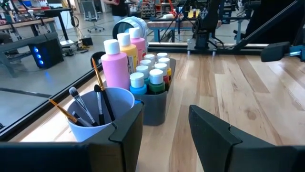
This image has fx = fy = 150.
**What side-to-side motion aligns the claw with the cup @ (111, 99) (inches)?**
Close to 2.7 in left.

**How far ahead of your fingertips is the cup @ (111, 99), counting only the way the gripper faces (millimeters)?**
Close to 95 mm.

